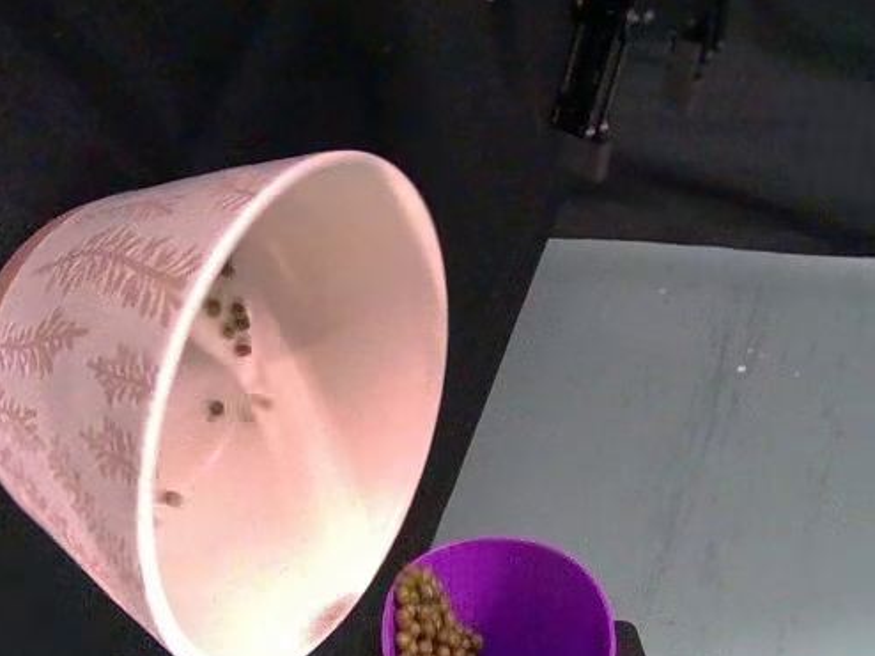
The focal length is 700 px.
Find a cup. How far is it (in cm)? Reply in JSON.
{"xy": [204, 374], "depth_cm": 22.7}
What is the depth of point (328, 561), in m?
0.22
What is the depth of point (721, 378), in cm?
80.1
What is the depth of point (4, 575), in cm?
18.7
